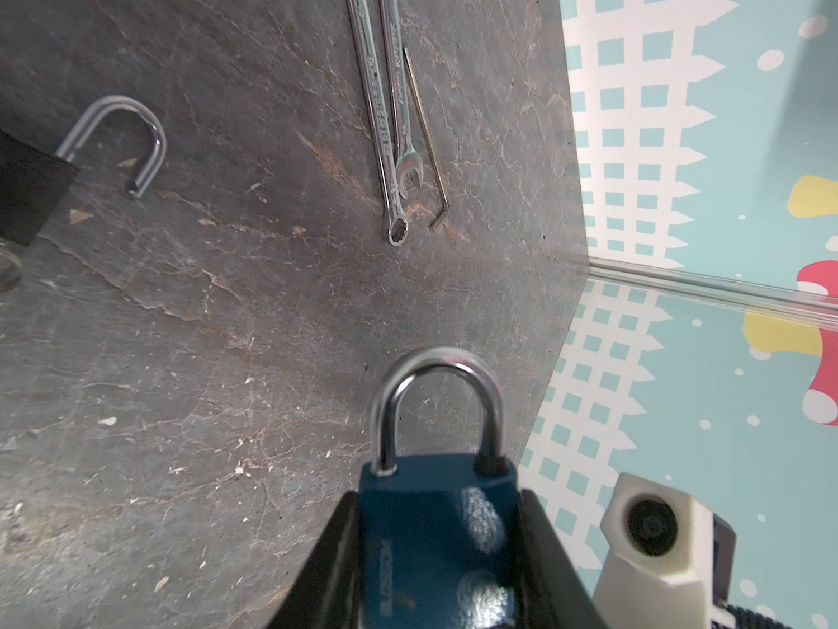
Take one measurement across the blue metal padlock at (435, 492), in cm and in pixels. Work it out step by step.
True size ~ 3.5 cm
Edge pixels: (359, 494), (516, 490)
Apparent size = sqrt((516 - 359)**2 + (494 - 490)**2) = 157 px
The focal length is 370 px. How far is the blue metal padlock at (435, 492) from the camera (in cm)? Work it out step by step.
Distance from the camera = focal length * true size / apparent size = 370 * 3.5 / 157 = 8.2 cm
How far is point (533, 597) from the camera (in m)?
0.066
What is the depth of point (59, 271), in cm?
13.1
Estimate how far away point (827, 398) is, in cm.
56.2
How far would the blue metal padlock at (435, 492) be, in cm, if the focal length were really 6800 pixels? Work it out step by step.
Distance from the camera = focal length * true size / apparent size = 6800 * 3.5 / 157 = 151.6 cm
